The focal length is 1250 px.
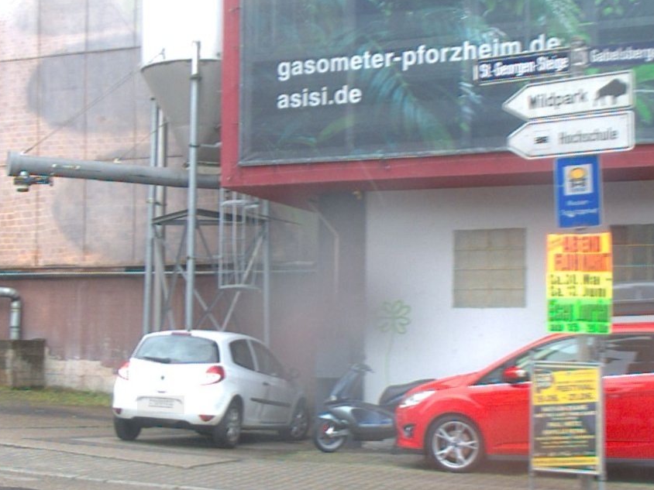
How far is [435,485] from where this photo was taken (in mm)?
12411

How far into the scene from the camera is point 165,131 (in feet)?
83.1

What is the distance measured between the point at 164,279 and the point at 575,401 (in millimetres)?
15107

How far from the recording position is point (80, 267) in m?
27.2

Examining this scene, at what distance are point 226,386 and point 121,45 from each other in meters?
13.1

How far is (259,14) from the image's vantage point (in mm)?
16663

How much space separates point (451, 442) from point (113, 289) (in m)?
14.2

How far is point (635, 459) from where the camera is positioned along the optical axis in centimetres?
1336

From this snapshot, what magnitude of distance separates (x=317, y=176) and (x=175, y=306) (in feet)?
35.4

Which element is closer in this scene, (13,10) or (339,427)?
(339,427)

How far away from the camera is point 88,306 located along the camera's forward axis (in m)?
27.2

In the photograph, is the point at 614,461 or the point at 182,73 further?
the point at 182,73

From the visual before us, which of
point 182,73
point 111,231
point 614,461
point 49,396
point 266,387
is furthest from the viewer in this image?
point 111,231

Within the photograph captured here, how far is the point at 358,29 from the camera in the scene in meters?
16.1

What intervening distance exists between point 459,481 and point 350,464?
6.75 ft

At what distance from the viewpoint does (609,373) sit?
13.5m

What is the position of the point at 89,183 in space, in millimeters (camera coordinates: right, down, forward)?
(-5277, -1310, 27625)

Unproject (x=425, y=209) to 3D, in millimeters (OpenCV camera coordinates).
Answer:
(1312, -452, 16746)

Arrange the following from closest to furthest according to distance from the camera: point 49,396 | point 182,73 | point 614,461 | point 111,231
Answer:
1. point 614,461
2. point 182,73
3. point 49,396
4. point 111,231

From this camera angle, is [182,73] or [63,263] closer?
[182,73]

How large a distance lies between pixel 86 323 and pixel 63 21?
21.6ft

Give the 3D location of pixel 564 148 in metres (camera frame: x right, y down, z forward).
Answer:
(2.16, -0.84, 11.51)

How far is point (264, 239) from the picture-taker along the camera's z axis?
2442 centimetres
